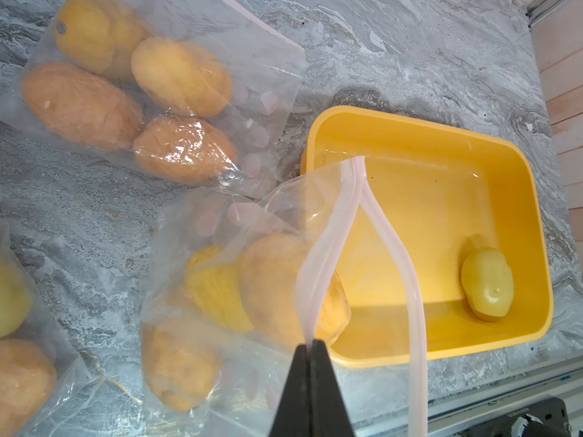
Am I right that the pale smooth potato at <78, 104> is wider than 9cm? Return a boolean. Answer: False
i need the depth for the pale smooth potato at <78, 104>
Use centimeters. Answer in a sentence. Answer: I'd say 21.8cm.
what is distance of the yellow tray to the camera
Use centimeters. Tell me briefly. Answer: 42.3cm.
What is the Euclidean distance between the bag at <159, 82> and the pale smooth potato at <78, 104>, in centimeters? Tell me briefly. Answer: Looks like 6.3cm.
